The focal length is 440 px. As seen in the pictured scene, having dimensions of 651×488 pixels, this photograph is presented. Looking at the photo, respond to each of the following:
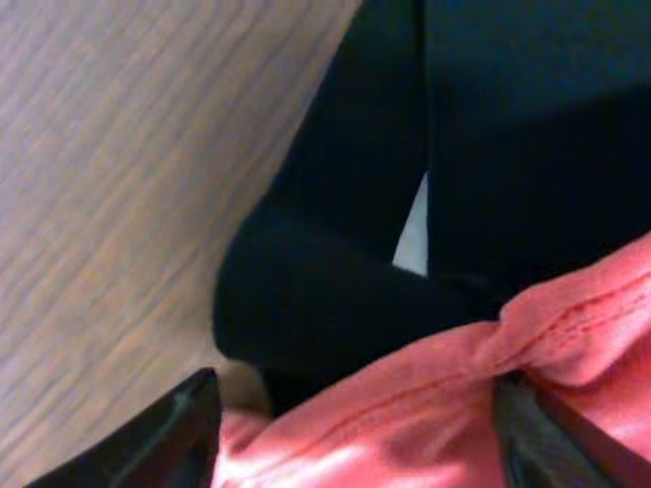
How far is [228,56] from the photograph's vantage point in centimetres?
12.9

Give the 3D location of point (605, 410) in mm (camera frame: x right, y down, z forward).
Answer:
(57, 34, 85)

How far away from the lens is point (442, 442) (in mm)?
97

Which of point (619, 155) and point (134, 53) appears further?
point (134, 53)

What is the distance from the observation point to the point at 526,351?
0.083 meters

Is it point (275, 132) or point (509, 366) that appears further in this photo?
point (275, 132)

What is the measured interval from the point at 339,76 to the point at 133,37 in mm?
67

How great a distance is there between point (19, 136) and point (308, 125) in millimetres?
98

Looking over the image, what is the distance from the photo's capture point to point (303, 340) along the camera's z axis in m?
0.116

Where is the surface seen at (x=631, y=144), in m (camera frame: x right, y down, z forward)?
(0.075, -0.025, 0.103)

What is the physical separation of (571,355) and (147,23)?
145 millimetres

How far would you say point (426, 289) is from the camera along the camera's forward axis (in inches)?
4.29

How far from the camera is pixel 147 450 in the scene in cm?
6.6

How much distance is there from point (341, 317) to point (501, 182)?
0.175 ft

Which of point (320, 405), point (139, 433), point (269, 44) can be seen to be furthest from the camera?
point (269, 44)

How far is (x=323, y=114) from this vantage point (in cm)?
11.8

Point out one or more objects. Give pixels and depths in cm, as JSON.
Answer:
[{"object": "black garment", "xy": [535, 134], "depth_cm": 10.7}]

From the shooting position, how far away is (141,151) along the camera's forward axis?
0.137 meters
